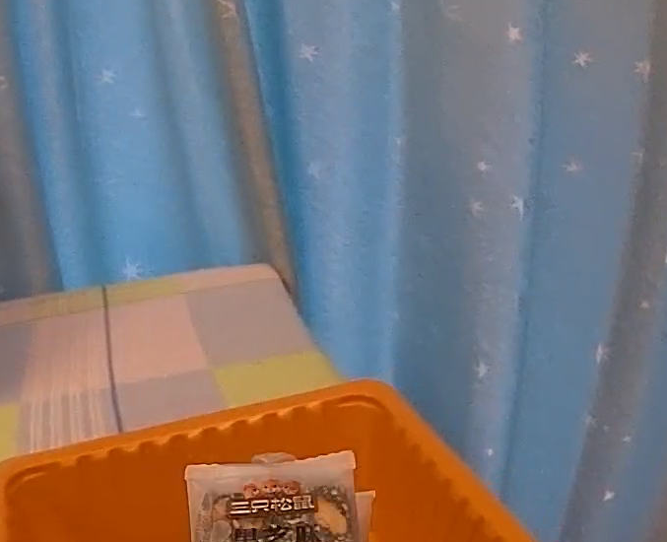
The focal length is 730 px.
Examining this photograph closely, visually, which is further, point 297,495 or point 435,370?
point 435,370

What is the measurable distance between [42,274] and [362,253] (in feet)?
1.18

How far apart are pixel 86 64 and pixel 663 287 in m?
0.72

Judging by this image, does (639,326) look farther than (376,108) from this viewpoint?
Yes

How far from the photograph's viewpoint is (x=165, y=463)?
35.8 cm

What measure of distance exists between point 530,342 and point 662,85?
0.35 m

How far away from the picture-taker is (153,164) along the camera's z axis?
83.1cm

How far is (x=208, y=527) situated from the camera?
149mm

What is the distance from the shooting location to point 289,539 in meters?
0.15

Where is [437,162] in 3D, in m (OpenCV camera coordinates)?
(0.113, -0.120, 0.800)

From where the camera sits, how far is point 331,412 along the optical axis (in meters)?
0.39

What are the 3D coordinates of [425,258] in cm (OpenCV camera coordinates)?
(10.5, -1.5, 85.1)

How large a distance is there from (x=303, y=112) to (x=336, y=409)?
46.1 cm

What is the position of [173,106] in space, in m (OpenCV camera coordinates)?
(-0.172, -0.185, 0.796)

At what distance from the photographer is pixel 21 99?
2.327 feet

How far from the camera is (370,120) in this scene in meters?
0.80

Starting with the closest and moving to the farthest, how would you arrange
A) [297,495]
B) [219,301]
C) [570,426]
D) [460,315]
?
[297,495], [219,301], [460,315], [570,426]

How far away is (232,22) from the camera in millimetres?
675

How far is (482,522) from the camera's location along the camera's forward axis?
0.954 feet

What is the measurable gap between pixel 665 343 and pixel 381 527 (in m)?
0.66

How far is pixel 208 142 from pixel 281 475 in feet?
2.16

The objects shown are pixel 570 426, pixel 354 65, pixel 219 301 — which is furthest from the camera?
pixel 570 426

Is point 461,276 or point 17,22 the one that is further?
point 461,276
